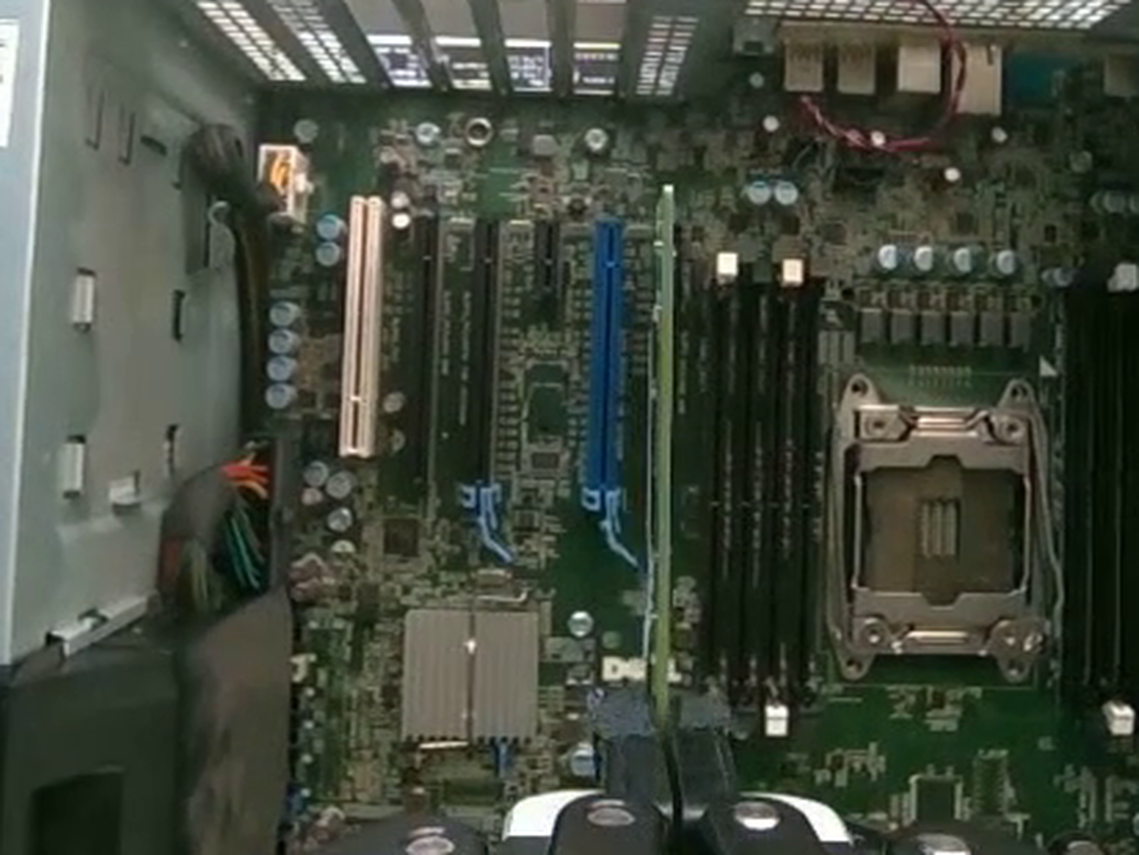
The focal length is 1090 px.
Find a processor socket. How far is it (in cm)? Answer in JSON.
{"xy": [933, 489], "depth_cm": 36.9}
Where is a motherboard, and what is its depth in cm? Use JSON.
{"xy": [707, 401], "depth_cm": 37.1}
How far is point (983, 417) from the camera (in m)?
0.372
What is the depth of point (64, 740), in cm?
22.7
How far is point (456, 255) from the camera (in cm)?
37.2
